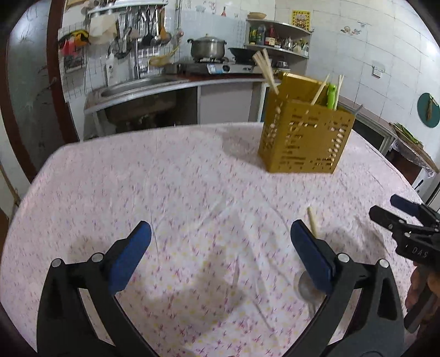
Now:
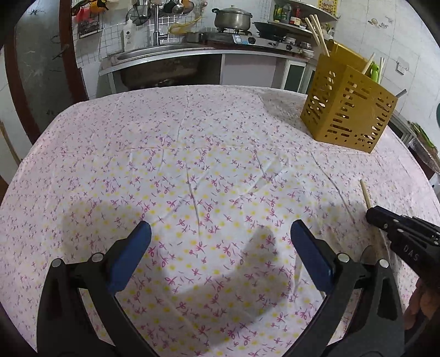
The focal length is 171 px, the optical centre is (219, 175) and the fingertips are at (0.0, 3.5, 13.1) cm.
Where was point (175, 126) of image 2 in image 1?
[144, 175]
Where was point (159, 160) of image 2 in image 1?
[131, 205]
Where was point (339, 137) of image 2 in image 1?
[293, 166]
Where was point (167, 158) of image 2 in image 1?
[137, 204]
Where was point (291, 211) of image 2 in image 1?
[230, 242]
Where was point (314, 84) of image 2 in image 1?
[266, 119]
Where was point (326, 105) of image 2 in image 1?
[274, 140]
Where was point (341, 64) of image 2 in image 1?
[283, 100]
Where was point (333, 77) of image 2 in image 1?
[278, 113]
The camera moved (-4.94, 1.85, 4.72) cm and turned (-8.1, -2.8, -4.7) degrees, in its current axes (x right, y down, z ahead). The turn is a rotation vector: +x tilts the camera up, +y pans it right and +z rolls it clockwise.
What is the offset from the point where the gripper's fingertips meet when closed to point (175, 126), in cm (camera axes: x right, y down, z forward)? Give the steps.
Same point in image 1: (144, 175)
Lens distortion: too large to triangulate
Estimated depth ≈ 21.2 cm
Right of the camera ≈ -5.7 cm
Down from the camera ≈ -6.4 cm
Offset = (right, down, depth) - fingertips = (-5.7, -6.4, 21.2) - (0.0, 3.5, 13.1) = (-5.7, -9.9, 8.1) cm
Would closing now pinch that exact spot? no
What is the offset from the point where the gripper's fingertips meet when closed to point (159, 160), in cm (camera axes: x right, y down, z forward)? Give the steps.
Same point in image 1: (131, 205)
Lens distortion: too large to triangulate
Estimated depth ≈ 17.2 cm
Right of the camera ≈ -6.3 cm
Down from the camera ≈ -1.5 cm
Offset = (right, down, depth) - fingertips = (-6.3, -1.5, 17.2) - (0.0, 3.5, 13.1) = (-6.3, -5.0, 4.1) cm
Would closing now pinch that exact spot? no
